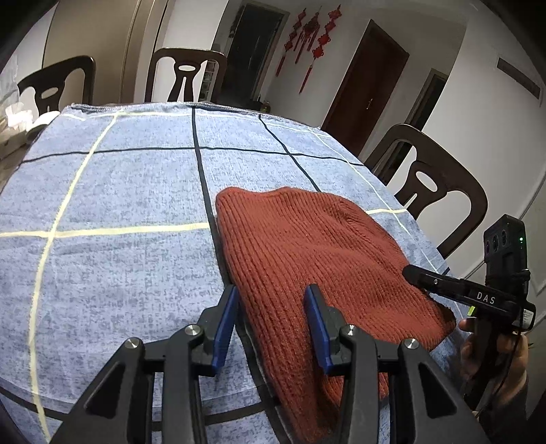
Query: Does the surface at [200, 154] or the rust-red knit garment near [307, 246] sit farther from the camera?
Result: The surface at [200, 154].
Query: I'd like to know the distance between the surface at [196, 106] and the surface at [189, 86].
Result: Somewhere around 678 mm.
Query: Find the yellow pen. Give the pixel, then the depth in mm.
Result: The camera can't see the yellow pen from here.
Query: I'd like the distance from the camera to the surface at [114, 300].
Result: I'd estimate 111 mm.
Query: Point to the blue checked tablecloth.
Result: [119, 204]
